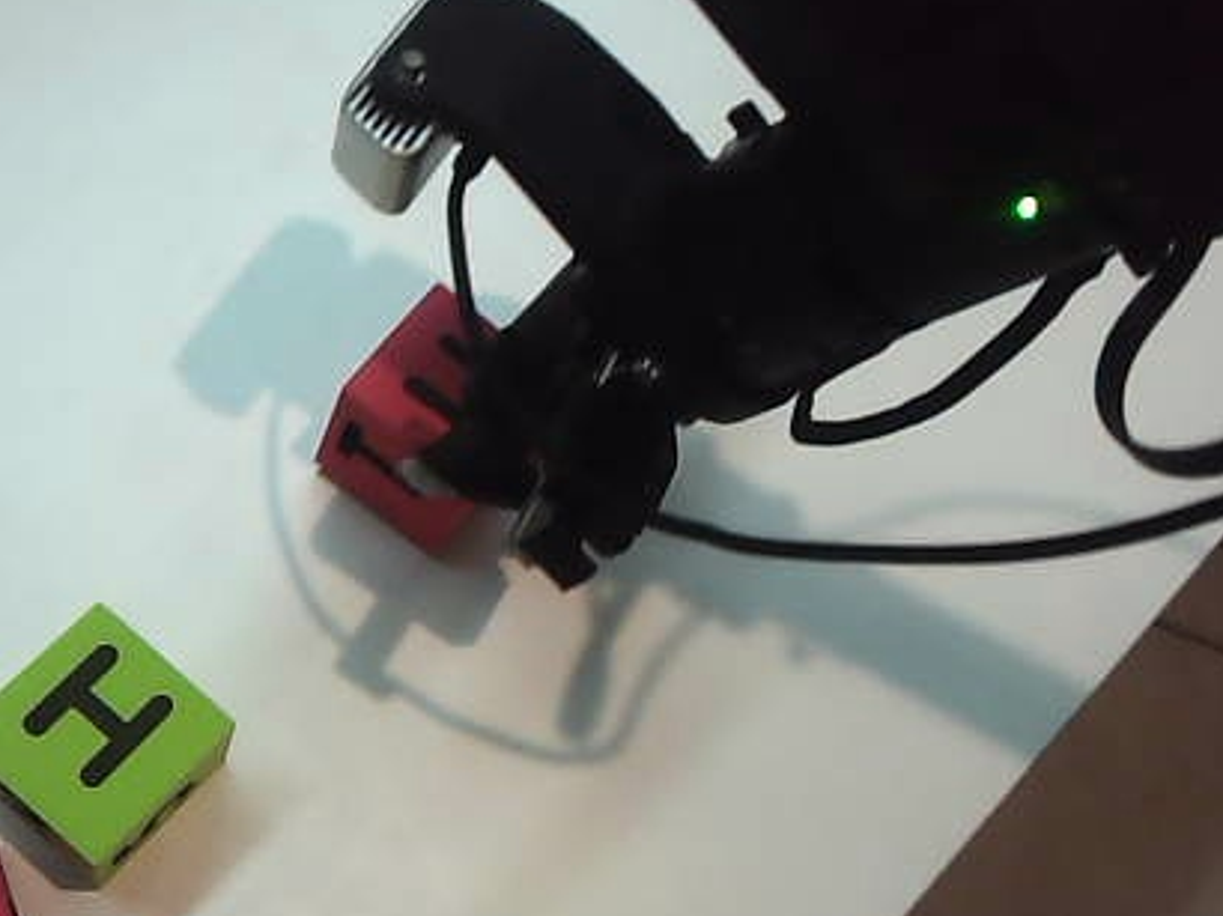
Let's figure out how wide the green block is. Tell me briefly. Probably around 52 millimetres.
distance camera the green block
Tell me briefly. Roughly 355 millimetres.
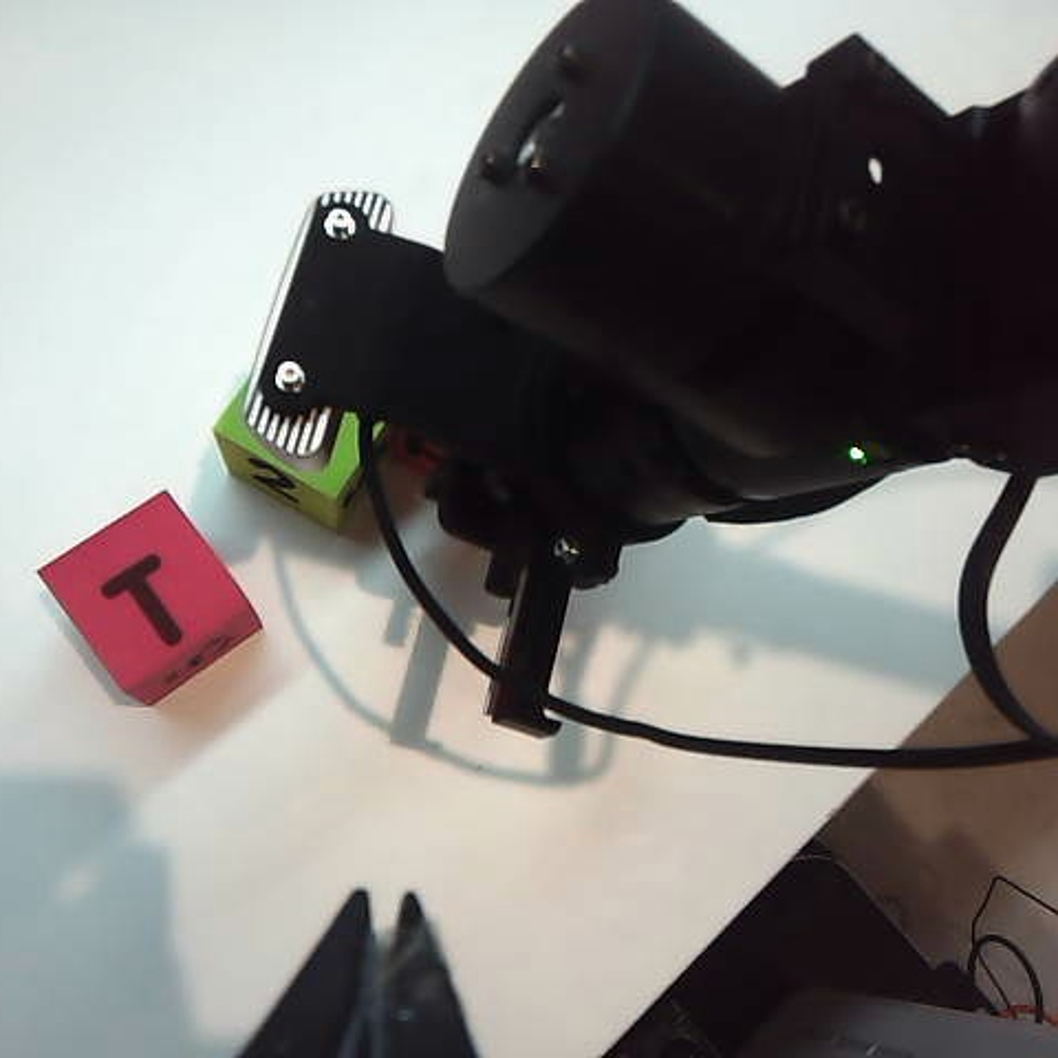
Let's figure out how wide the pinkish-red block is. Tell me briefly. Probably around 49 millimetres.
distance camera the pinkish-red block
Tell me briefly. Roughly 336 millimetres.
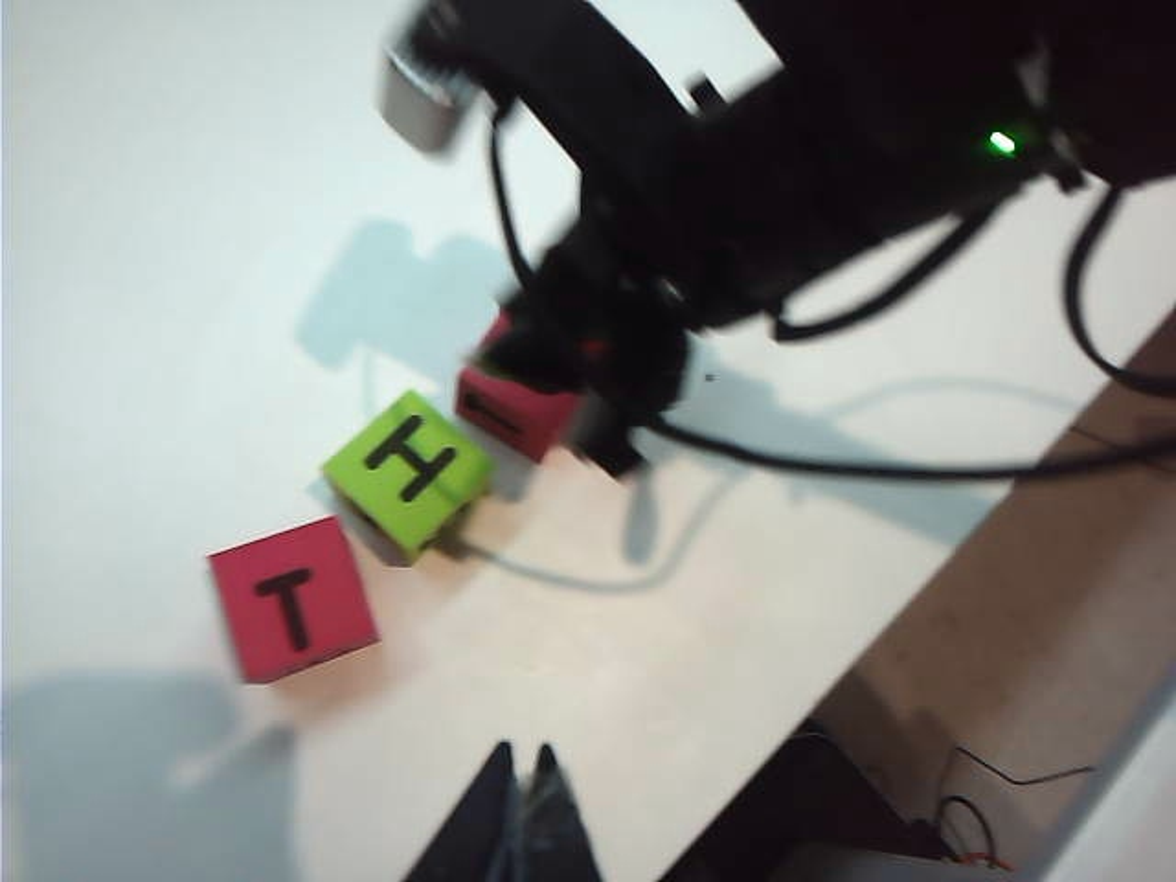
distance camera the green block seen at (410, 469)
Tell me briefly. Roughly 350 millimetres.
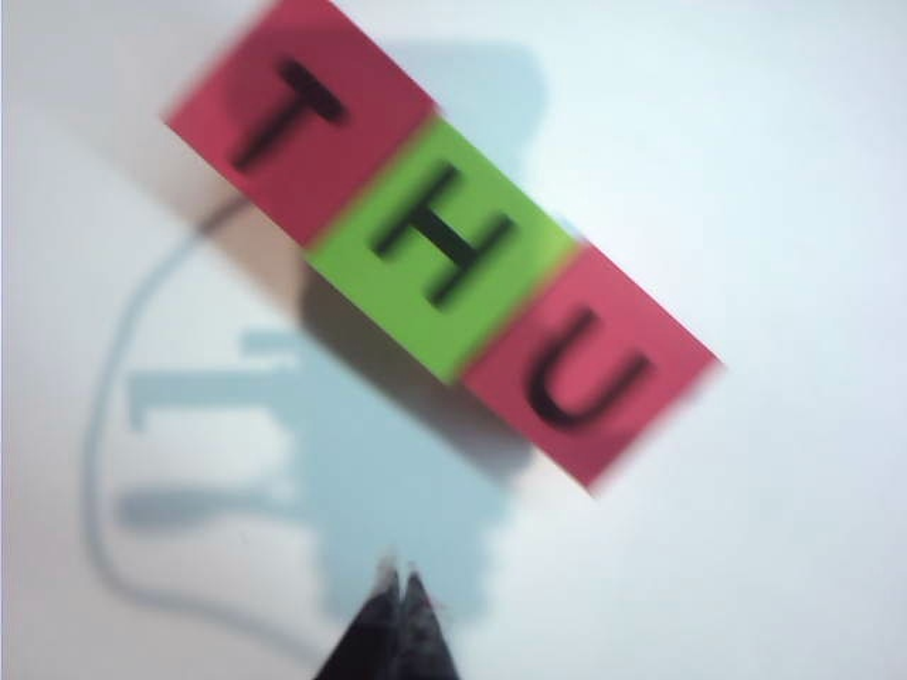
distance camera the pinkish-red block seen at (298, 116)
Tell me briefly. Roughly 163 millimetres.
